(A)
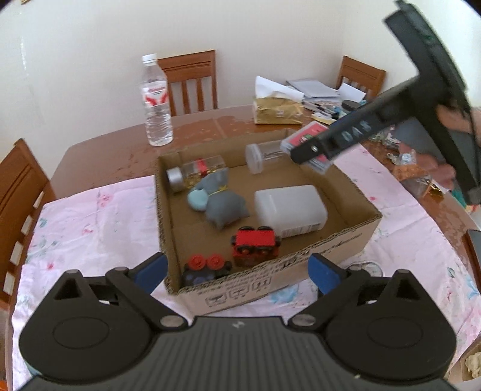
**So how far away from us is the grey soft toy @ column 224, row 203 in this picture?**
~282mm

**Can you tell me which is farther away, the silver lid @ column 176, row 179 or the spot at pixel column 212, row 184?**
the silver lid @ column 176, row 179

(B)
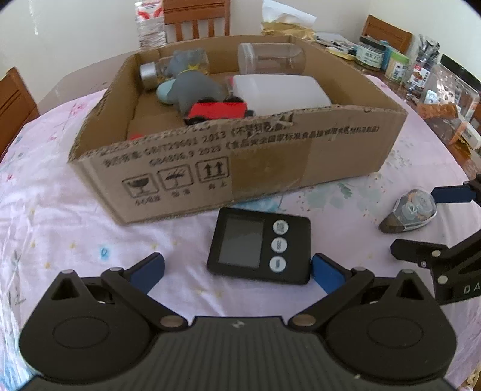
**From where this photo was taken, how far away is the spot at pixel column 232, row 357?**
~45mm

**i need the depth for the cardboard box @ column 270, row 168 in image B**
~150mm

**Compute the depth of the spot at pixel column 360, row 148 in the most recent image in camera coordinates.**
~153mm

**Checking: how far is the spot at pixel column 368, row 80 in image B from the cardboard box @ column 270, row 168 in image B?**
~143mm

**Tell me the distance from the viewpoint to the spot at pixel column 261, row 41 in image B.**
~274mm

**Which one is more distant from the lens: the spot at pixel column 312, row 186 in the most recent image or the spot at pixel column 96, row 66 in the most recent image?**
the spot at pixel column 96, row 66 in the most recent image

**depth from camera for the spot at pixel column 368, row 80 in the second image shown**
~167mm

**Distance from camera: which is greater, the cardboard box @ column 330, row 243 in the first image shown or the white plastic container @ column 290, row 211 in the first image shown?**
the white plastic container

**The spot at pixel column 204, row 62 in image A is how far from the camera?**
~1029mm

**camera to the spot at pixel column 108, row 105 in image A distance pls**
~1030mm

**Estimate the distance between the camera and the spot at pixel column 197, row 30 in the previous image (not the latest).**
~929mm

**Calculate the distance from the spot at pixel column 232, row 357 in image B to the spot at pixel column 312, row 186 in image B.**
~165mm

